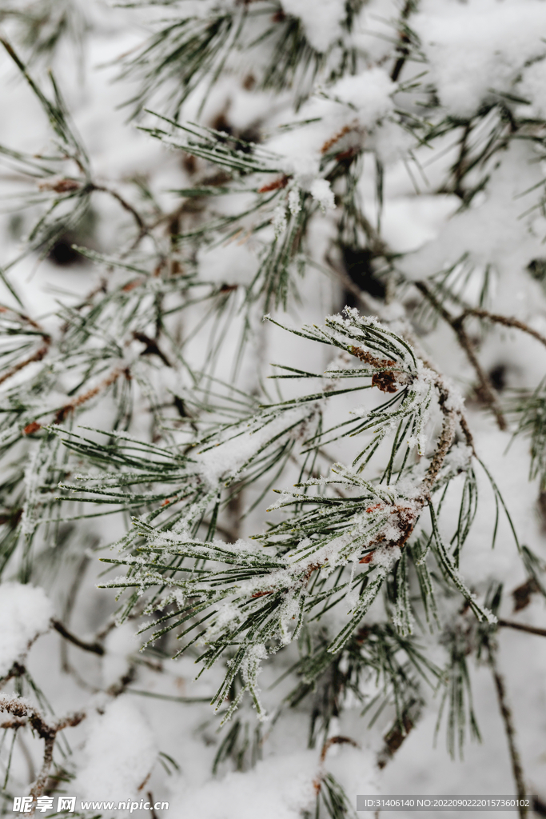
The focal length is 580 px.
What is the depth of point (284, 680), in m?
0.46
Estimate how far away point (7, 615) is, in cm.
36.9
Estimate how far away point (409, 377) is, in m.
0.28
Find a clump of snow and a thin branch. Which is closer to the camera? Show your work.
Clump of snow: pixel (334, 123), depth ≈ 38.1 cm
Thin branch: pixel (468, 350), depth ≈ 45.4 cm
Depths: 38.1 < 45.4
Closer to the camera: clump of snow
